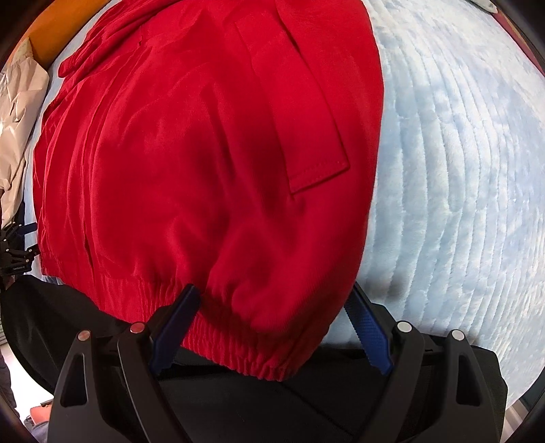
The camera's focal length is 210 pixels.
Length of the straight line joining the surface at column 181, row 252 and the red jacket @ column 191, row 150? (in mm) 58 mm
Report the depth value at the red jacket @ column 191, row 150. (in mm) 103 mm
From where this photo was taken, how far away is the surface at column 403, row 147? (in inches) 4.6 in
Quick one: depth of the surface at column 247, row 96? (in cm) 9.6 cm
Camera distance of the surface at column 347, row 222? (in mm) 86 mm
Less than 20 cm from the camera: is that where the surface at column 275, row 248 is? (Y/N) Y
